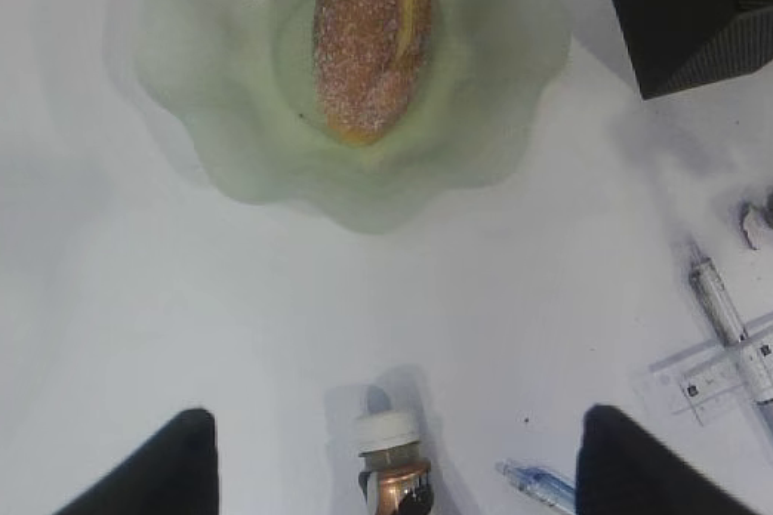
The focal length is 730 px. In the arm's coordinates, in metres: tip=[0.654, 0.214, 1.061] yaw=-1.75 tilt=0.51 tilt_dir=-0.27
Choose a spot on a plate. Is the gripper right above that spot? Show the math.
Plate: pixel (267, 144)
Where the gripper would land: (364, 394)
Offset right in the picture ~ -0.055 m
Offset up in the picture ~ 0.136 m
Picture right, in the arm's axes = (cos(yaw), sin(yaw)) = (cos(-1.75), sin(-1.75)) = (-0.178, -0.984)
Picture up, in the arm's axes = (-sin(yaw), cos(yaw)) = (0.984, -0.178)
Move = offset right * picture right + offset up * picture up = -0.055 * (-0.178, -0.984) + 0.136 * (0.984, -0.178) = (0.144, 0.030) m
Target = tip + move = (0.654, 0.214) + (0.144, 0.030) = (0.798, 0.244) m
Distance to move = sqrt(0.144**2 + 0.030**2) = 0.147 m
Lined up (within 0.02 m)? 0.147 >= 0.02, so no
